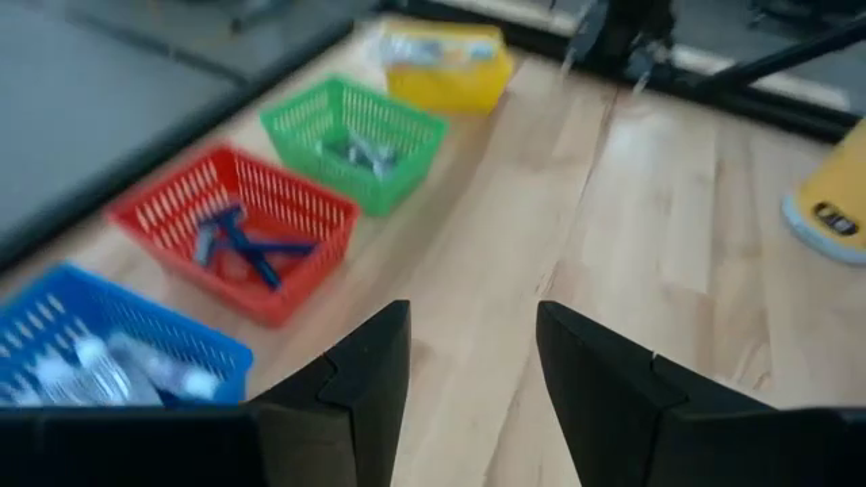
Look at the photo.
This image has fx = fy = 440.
### Should the gripper move down or up in the image to line up with the green basket near column 338, row 107?
Up.

### Direction to move the green basket near column 338, row 107 so it's aligned with the gripper (right/left, image frame)?
Right.

### Determine if the red basket near column 292, row 210 sits right or left of the blue basket near column 71, row 305 in the picture.
Right.

### Against the green basket near column 338, row 107 as a reference, what is the depth of the blue basket near column 71, row 305 relative to the camera? Answer farther or closer.
Closer.

